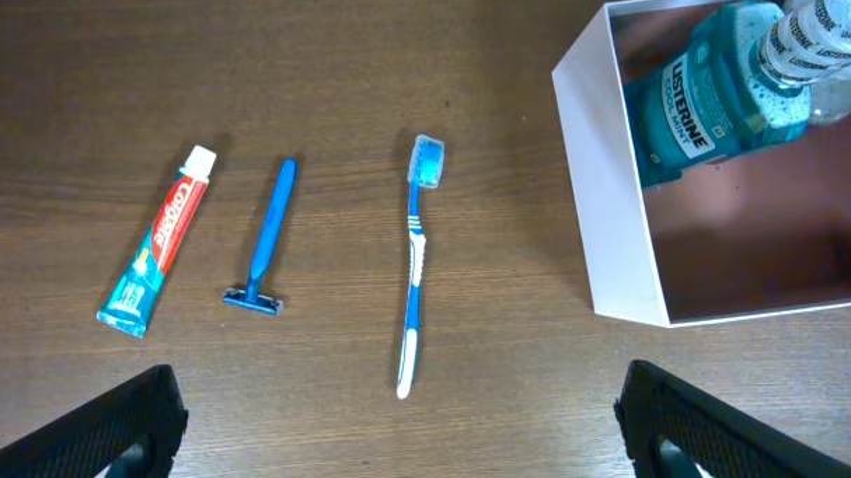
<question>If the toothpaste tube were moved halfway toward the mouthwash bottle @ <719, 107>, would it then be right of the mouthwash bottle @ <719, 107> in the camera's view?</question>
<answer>no</answer>
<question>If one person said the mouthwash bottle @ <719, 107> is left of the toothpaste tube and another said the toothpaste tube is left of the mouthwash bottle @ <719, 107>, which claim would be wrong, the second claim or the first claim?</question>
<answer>the first claim</answer>
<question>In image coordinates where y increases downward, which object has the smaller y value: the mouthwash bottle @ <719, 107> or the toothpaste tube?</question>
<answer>the mouthwash bottle</answer>
